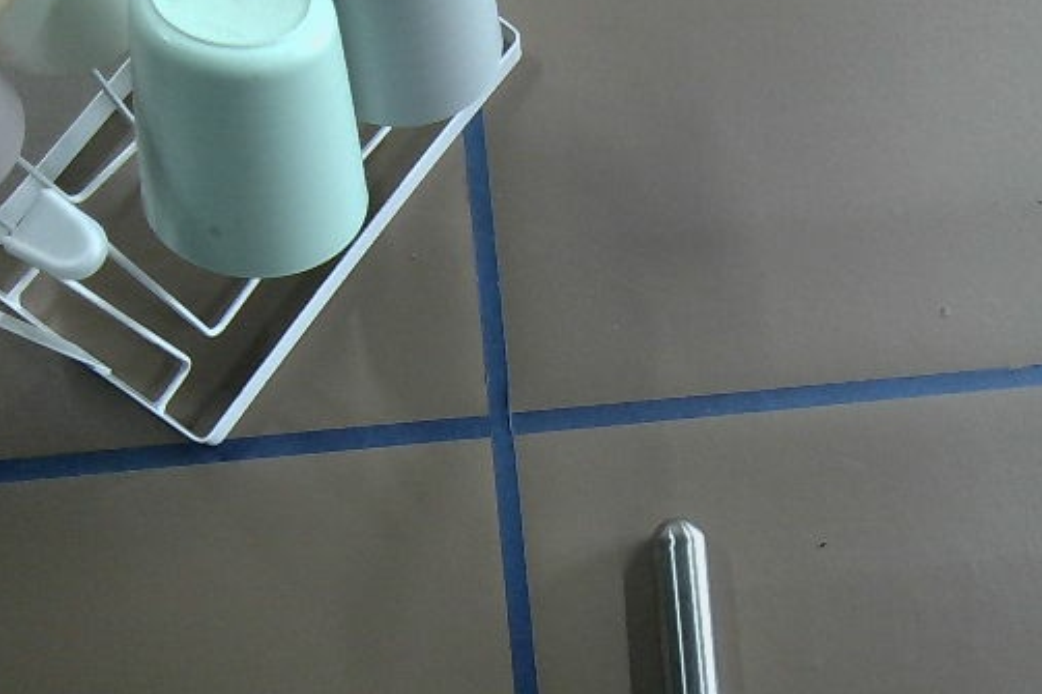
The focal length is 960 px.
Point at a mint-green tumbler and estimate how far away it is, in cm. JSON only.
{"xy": [253, 183], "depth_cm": 30.0}
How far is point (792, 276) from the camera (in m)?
0.436
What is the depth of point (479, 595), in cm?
41.3
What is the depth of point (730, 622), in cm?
42.0
